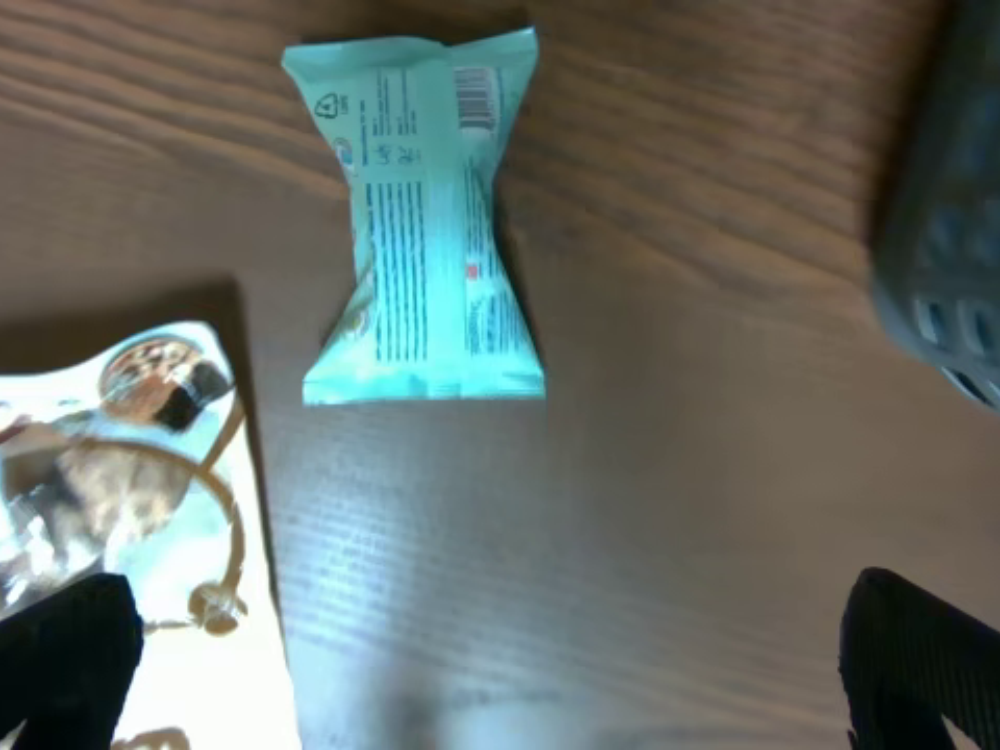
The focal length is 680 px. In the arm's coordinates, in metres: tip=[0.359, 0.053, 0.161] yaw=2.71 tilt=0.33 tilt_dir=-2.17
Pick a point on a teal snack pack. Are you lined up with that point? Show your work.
Teal snack pack: at (413, 101)
Where the gripper would land: (430, 404)
Error right in the picture ≈ -0.006 m
Error up in the picture ≈ 0.104 m
Picture right, in the arm's axes = (cos(yaw), sin(yaw)) = (cos(2.71), sin(2.71)) = (-0.908, 0.418)
Picture up, in the arm's axes = (-sin(yaw), cos(yaw)) = (-0.418, -0.908)
Move = error right × picture right + error up × picture up = -0.006 × (-0.908, 0.418) + 0.104 × (-0.418, -0.908) = (-0.038, -0.097) m
Goal = tip + move = (0.359, 0.053) + (-0.038, -0.097) = (0.321, -0.044) m
Distance to move = √((-0.038)² + (-0.097)²) = 0.104 m
Lined up (within 0.02 m)? 0.104 ≥ 0.02, so no
